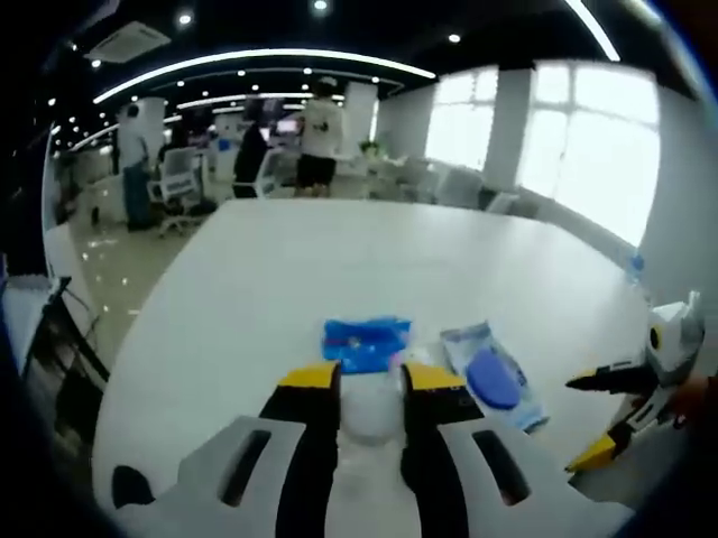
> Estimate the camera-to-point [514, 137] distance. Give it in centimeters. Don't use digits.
two hundred twenty-six centimetres
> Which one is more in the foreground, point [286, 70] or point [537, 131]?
point [537, 131]
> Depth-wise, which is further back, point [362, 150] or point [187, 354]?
point [362, 150]
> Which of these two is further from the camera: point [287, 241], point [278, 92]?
point [278, 92]
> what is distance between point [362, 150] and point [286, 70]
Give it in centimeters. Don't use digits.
two hundred ninety centimetres
